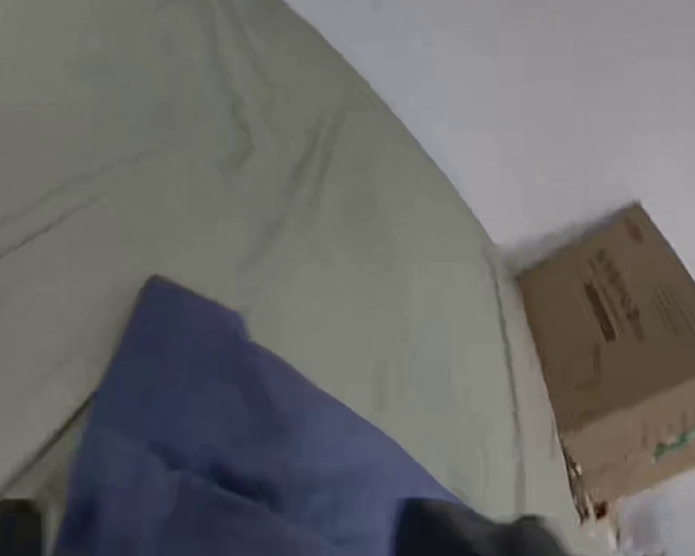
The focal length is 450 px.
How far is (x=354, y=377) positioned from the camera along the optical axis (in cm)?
34.0

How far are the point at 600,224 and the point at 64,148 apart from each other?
1509 mm

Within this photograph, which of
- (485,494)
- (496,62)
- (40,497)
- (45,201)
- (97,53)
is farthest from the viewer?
(496,62)

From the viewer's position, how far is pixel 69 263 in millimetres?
183

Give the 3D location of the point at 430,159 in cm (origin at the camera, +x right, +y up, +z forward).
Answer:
(23.4, 31.7, 121.0)

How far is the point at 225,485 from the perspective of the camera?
189 millimetres

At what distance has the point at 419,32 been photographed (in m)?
1.018

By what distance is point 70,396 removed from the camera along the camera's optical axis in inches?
5.93

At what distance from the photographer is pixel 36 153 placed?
0.196 m

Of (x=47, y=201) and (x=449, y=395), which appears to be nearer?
(x=47, y=201)

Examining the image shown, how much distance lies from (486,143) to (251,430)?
1.167m

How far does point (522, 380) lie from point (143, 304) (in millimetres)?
827

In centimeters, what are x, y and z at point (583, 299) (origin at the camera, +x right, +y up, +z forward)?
(70.3, -4.9, 124.6)

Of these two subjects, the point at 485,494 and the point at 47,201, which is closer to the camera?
the point at 47,201

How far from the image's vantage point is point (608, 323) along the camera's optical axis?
1.136 m

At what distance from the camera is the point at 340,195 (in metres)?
0.509

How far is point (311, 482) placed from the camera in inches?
9.25

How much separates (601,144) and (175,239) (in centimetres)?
131.7

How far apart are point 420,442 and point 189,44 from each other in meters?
0.455

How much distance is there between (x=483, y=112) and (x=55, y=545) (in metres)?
1.254

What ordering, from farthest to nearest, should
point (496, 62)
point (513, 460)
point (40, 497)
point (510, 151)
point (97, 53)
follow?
point (510, 151)
point (496, 62)
point (513, 460)
point (97, 53)
point (40, 497)

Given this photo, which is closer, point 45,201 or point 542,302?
point 45,201

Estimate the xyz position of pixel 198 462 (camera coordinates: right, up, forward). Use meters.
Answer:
(-0.064, -0.084, 0.184)
